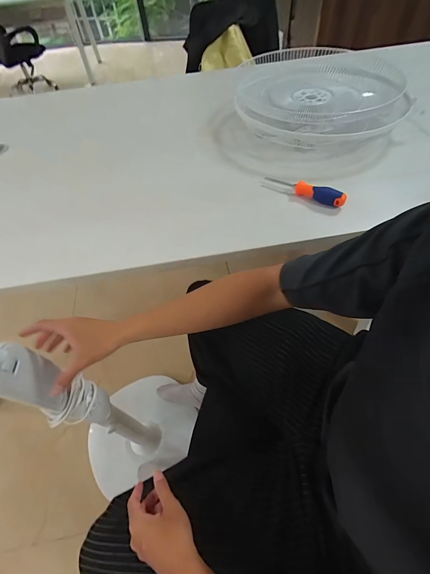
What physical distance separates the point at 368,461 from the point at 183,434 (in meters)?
0.761

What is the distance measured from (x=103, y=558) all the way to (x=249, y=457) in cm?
26.5

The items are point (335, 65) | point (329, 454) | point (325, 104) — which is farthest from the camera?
point (335, 65)

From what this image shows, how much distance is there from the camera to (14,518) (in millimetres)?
947

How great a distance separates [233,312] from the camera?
17.75 inches

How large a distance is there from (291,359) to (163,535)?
13.04 inches

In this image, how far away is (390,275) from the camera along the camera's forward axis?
303mm

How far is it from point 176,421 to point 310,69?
51.82 inches

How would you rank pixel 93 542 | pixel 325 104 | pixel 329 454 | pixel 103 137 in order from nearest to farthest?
pixel 329 454, pixel 93 542, pixel 325 104, pixel 103 137

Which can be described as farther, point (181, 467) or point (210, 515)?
point (181, 467)

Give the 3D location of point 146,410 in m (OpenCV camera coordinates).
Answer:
(-0.252, 0.457, 1.047)

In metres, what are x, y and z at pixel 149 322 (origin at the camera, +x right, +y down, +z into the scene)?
(-0.102, 0.055, 0.444)

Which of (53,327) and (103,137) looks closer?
(53,327)

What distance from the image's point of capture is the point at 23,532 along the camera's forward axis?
0.948m

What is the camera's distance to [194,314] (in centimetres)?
45.1

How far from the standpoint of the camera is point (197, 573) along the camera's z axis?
0.330m

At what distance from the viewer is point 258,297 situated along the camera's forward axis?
44.0 cm

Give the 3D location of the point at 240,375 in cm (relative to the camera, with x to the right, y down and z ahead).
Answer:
(5.4, 18.9, 60.6)

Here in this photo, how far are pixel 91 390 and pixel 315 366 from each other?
1.536 feet

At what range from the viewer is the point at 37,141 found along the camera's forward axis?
126.8cm

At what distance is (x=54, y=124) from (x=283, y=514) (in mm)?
1560

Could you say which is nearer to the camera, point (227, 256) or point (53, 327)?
point (53, 327)

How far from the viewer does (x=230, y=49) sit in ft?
4.268
